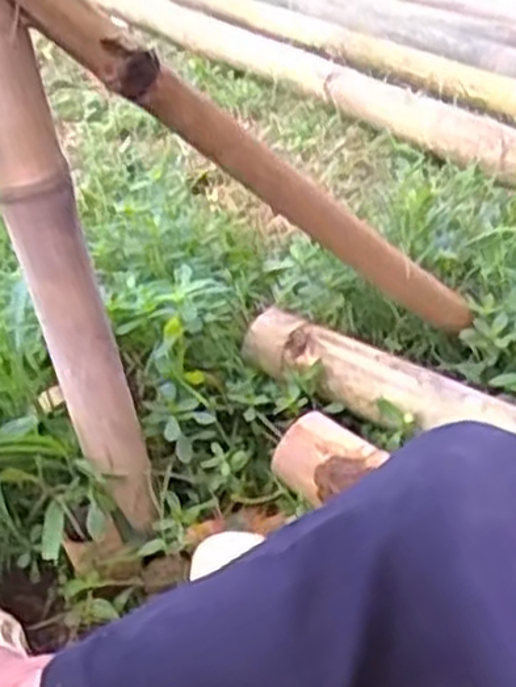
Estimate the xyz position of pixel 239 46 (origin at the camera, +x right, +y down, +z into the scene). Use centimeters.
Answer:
(-2.9, -49.5, 165.3)

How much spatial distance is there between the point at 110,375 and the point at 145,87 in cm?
24.9

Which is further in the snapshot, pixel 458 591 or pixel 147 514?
pixel 147 514

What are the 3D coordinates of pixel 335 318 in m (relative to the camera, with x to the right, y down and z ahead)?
(0.086, -0.027, 1.051)

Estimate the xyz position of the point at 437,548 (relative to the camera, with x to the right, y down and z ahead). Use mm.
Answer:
(100, 114, 516)

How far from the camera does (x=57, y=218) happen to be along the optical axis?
2.466 ft

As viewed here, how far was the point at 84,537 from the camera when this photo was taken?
0.831 metres

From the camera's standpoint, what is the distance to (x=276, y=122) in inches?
58.50

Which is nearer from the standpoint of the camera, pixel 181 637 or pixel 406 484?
pixel 406 484

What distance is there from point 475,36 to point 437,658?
1.205 m

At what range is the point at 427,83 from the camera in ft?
4.869

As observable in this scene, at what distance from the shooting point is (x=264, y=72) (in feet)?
5.134

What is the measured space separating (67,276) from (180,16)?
114.3 cm

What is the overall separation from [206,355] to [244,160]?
28.7 centimetres

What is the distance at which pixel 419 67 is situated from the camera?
1.480 m

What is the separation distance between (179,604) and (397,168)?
2.698ft

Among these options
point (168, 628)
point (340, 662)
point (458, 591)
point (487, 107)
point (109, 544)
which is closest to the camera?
point (458, 591)

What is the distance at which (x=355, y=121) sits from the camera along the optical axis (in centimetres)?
138.4

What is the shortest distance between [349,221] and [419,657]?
1.423ft

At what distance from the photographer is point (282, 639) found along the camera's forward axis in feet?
1.882

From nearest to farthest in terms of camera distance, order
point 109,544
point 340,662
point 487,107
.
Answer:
point 340,662
point 109,544
point 487,107

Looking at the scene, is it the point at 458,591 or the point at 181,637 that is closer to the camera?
the point at 458,591

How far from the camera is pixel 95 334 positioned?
816 millimetres
